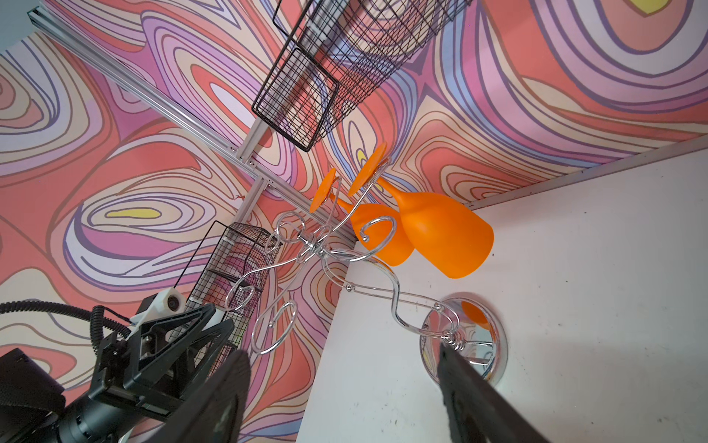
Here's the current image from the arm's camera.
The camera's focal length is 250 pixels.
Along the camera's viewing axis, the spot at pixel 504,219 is 48.1 cm out.
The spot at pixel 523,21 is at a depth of 31.5 cm.
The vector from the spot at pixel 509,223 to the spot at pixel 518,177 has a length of 9.4 cm.
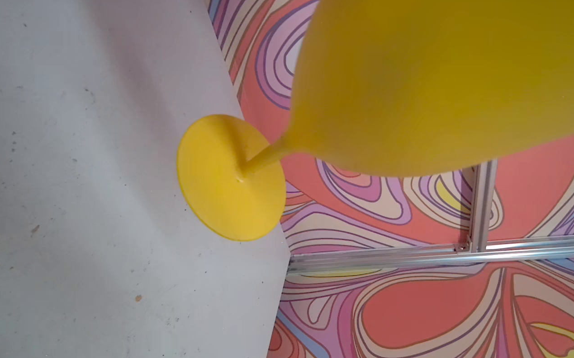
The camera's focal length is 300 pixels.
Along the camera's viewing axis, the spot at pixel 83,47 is 30.0 cm out.
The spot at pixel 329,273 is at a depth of 77.4 cm.
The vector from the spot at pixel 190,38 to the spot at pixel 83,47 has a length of 19.4 cm.
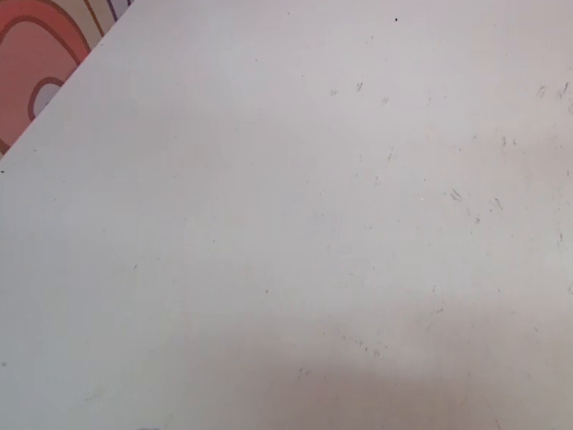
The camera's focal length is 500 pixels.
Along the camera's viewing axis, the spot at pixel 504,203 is 19.8 cm out.
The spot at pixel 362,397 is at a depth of 17.2 cm.
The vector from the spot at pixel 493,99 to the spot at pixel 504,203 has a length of 6.3 cm.
